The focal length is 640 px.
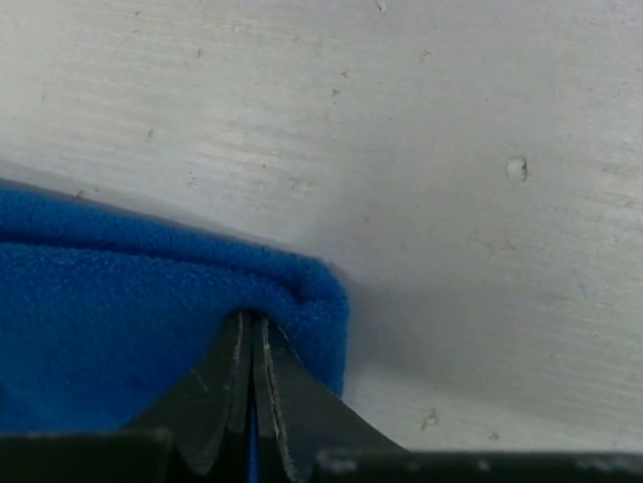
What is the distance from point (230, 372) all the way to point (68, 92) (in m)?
0.080

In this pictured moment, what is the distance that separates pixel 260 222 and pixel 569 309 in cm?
6.8

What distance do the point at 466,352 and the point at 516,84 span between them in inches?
2.36

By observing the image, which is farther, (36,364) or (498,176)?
(36,364)

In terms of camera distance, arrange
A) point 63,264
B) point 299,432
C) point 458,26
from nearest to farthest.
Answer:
point 299,432 < point 458,26 < point 63,264

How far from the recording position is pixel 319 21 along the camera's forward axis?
0.404 ft

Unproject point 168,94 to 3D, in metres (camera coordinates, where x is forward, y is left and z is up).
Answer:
(0.136, 0.033, 0.032)

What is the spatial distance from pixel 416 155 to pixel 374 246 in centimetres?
2.2

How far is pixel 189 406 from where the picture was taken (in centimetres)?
8.8

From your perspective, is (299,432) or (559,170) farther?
(559,170)

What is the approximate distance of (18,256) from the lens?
0.463ft

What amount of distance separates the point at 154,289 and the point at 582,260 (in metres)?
0.090

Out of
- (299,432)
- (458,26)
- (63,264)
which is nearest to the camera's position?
(299,432)

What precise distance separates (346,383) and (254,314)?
0.033 metres

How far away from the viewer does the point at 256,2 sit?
12.4 cm

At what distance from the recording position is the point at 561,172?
12.5cm

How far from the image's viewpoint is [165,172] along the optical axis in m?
0.144

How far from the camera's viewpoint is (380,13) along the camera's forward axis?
120 mm

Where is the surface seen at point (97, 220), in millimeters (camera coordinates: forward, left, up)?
(147, 53, 5)

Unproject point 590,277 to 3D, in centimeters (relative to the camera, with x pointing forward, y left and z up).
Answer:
(13.3, -5.4, -0.7)

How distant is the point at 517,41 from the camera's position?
11.7cm

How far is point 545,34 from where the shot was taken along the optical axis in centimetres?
11.6

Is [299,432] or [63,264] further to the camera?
[63,264]
